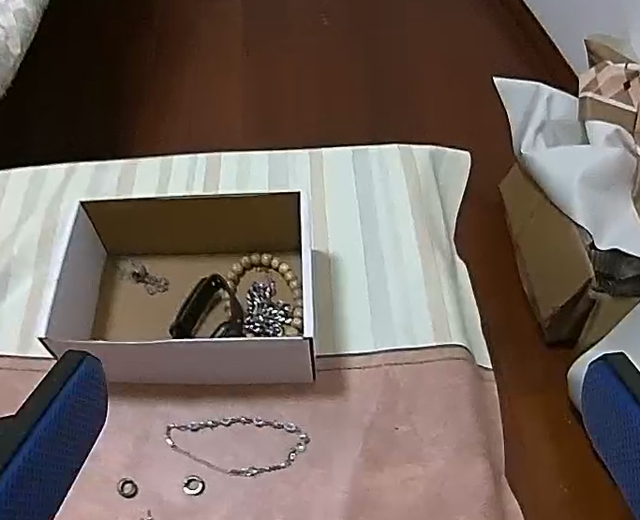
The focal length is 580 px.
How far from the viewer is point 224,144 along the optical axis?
3.890 feet

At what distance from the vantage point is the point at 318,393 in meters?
0.400

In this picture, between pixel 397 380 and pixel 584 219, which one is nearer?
pixel 397 380

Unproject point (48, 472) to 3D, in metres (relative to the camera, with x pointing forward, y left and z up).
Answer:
(0.084, 0.045, -0.036)

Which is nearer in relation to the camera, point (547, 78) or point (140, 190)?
point (140, 190)

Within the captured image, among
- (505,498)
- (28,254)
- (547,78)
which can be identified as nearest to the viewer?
(505,498)

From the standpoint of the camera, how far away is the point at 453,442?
0.375 m

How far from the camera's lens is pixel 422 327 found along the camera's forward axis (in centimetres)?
42.8

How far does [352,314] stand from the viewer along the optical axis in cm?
43.7

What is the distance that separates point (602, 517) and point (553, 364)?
266 mm

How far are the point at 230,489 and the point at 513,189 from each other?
2.391 ft

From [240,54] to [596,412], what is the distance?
4.583 ft

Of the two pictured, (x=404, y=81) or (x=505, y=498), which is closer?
(x=505, y=498)

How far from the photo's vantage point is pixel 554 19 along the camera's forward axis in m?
1.216

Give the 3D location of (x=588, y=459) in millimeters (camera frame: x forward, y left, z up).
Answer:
(772, -399, -313)

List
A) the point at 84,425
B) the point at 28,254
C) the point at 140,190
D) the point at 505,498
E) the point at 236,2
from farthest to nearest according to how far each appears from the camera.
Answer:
the point at 236,2
the point at 140,190
the point at 28,254
the point at 505,498
the point at 84,425

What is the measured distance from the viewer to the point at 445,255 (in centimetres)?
47.3

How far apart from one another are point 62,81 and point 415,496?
136.2cm

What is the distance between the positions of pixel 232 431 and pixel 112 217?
186 mm

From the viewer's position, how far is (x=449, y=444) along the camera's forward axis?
37.5cm

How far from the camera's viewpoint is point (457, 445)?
374 millimetres

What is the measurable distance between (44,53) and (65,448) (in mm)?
1618

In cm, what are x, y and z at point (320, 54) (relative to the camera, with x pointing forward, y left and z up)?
(135.9, 0.0, 50.3)
